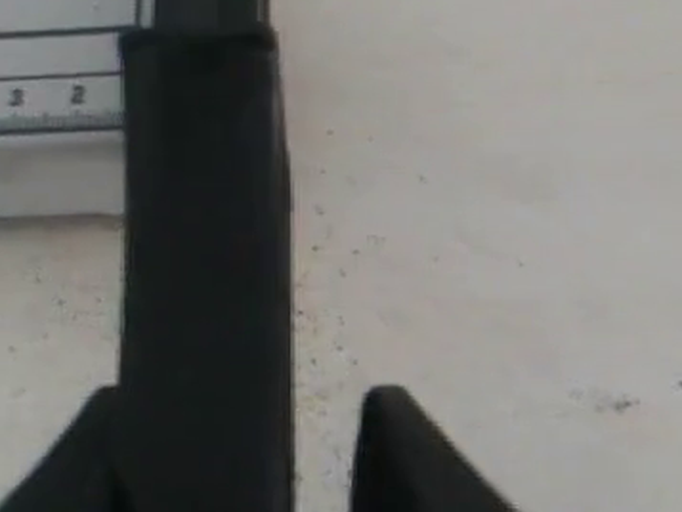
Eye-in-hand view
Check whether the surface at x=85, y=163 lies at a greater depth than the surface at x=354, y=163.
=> No.
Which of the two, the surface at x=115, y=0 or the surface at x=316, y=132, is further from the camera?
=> The surface at x=316, y=132.
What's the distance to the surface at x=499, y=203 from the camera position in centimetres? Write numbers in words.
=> Eighteen centimetres.
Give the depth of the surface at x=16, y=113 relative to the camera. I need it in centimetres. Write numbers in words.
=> Fourteen centimetres.
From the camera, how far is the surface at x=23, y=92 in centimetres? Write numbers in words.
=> Fourteen centimetres.
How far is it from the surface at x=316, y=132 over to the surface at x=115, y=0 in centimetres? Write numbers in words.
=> Five centimetres.
